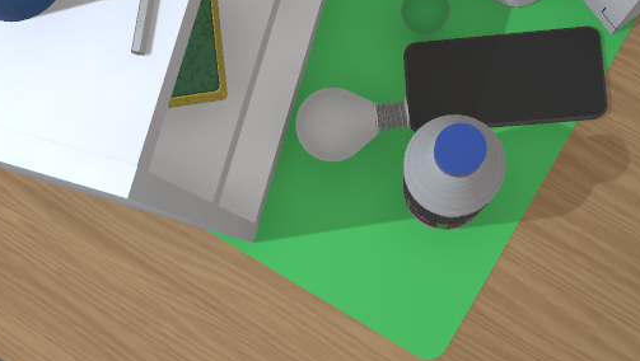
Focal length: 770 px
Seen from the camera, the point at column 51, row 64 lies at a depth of 36 cm.
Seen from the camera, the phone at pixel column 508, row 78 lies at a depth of 63 cm.
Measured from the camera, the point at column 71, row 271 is 65 cm away.
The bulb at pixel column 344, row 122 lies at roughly 59 cm from the camera.
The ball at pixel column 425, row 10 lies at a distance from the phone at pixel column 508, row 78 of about 9 cm.
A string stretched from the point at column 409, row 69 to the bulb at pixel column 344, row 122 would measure 9 cm.
